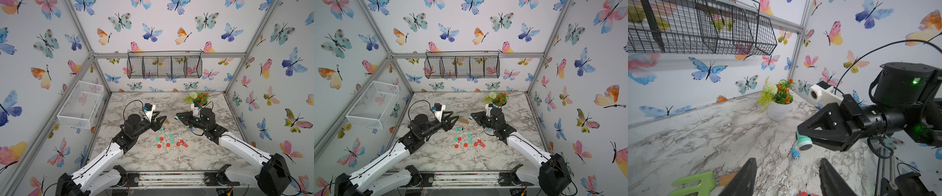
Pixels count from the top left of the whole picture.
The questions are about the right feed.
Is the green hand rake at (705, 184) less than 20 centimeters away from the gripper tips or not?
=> no
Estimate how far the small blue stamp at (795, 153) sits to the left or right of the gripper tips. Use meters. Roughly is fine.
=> right by 0.03 meters
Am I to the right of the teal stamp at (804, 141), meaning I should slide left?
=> no
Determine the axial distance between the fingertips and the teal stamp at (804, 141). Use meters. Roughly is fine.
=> 0.06 meters
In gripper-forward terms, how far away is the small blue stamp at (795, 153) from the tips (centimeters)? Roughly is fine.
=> 23 centimeters
